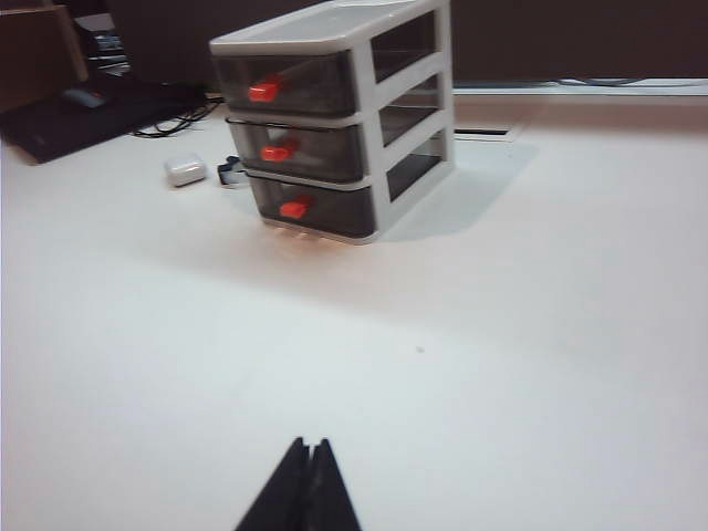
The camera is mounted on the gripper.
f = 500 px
Tell me how far into the scene the surface at 634,510 sits, measured from the camera.
1. 0.43 meters
2. 0.21 meters
2
The surface at 506,216 closer than the surface at 492,322?
1. Yes
2. No
2
What is the distance between the camera and the surface at 116,495?
1. 0.25 meters
2. 0.12 meters
3. 0.50 meters
1
